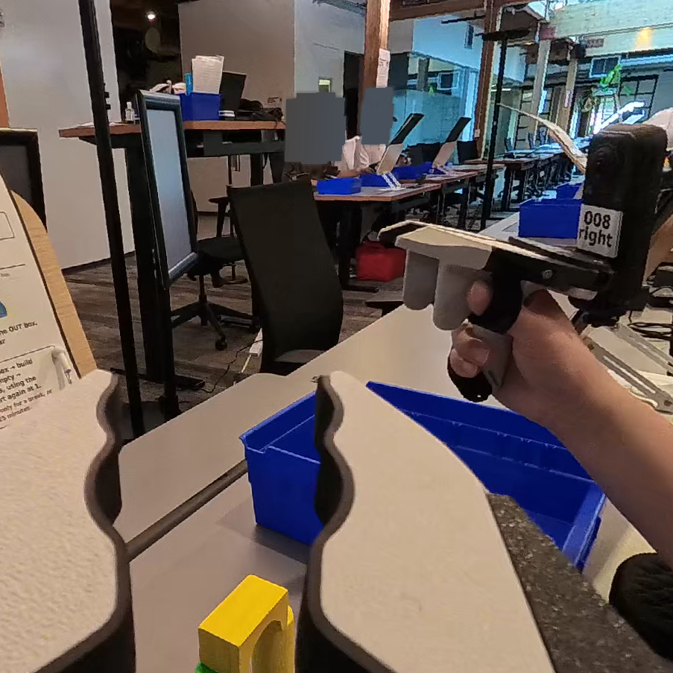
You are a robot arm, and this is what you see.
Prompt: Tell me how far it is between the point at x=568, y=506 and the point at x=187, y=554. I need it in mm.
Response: 388

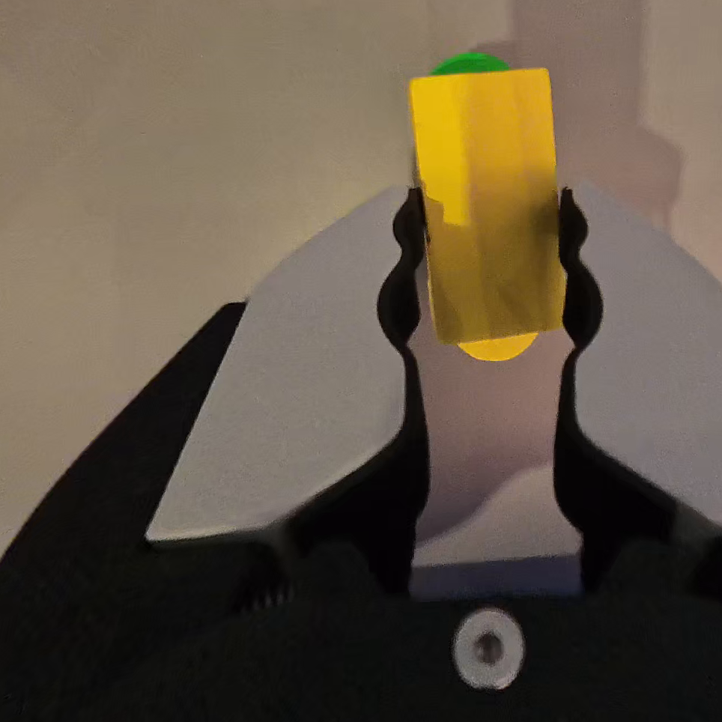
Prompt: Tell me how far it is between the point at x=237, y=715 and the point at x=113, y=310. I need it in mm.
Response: 230

